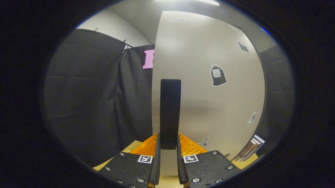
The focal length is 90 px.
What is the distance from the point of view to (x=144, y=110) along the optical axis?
0.94 meters

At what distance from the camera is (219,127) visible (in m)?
0.17

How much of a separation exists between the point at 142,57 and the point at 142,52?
0.11m

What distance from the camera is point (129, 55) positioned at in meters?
1.01

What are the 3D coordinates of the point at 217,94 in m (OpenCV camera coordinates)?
(0.106, -0.006, 0.168)

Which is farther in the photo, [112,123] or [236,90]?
[112,123]

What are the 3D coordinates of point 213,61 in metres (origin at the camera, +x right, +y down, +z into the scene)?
(0.100, -0.094, 0.162)

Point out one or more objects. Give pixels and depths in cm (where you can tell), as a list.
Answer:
- pale cabinet door (206, 52): 16.1 cm
- tall black bar handle (170, 104): 12.4 cm
- tan tabletop (131, 149)

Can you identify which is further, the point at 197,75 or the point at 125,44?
the point at 125,44

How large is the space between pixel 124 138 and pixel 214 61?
123.7cm

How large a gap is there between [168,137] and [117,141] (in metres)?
1.21

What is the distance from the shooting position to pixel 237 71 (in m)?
0.16

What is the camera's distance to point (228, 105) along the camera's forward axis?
170mm

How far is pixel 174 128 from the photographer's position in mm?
127

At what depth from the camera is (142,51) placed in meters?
1.00

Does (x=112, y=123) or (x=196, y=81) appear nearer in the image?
(x=196, y=81)

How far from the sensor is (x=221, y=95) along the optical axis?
168 mm

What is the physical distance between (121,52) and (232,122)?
4.755ft
